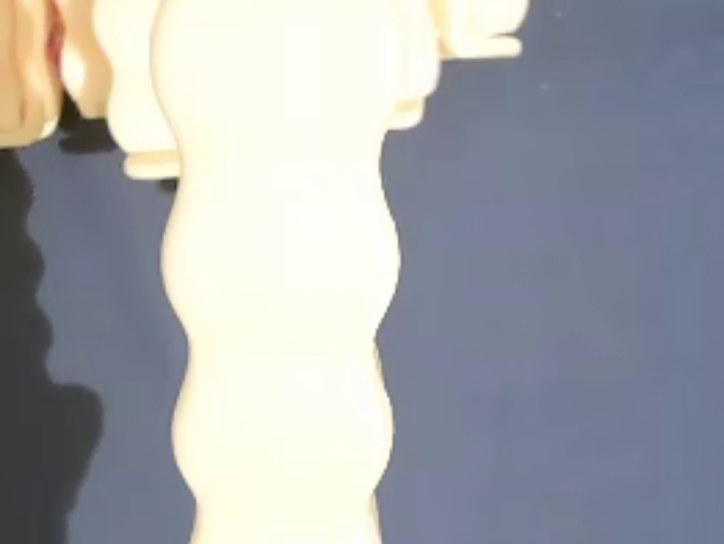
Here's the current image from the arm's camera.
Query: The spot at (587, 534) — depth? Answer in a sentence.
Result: It's 176 millimeters away.
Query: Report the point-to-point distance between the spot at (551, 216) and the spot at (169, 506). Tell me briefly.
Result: Roughly 79 millimeters.
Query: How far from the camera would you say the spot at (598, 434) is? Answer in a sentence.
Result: It's 174 millimeters away.
